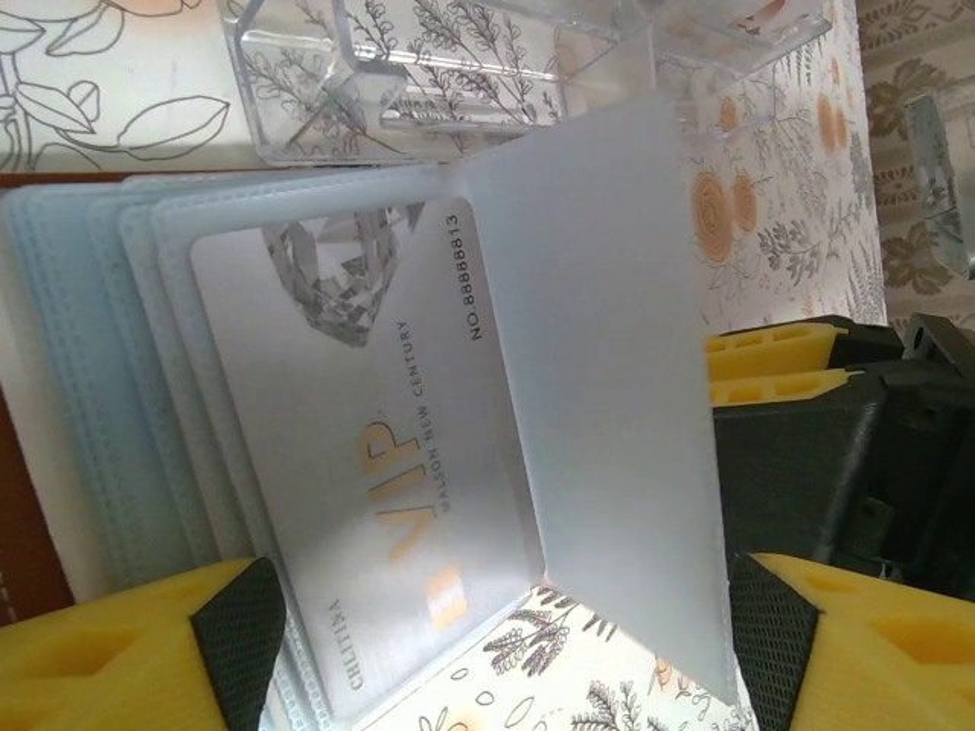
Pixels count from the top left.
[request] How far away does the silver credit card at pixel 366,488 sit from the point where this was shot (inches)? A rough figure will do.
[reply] It's 4in away.
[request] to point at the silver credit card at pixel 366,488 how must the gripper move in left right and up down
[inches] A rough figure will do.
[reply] Move the gripper 1in to the left and 0in up.
